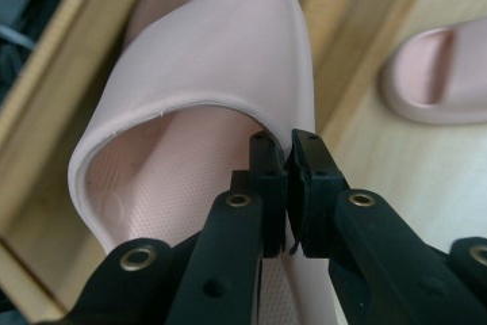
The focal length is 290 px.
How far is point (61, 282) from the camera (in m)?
0.203
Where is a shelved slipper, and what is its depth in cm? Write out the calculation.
Pixel: (467, 72)
Edge pixels: (464, 23), (471, 122)
Size in the image = sqrt((471 - 464)^2 + (122 - 23)^2) = 99 px
Physical size: about 9.4 cm
Distance from the camera = focal length * physical size / size in the image = 290 * 9.4 / 99 = 27.5 cm
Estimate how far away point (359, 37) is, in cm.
35.7
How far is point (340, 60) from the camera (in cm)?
35.9
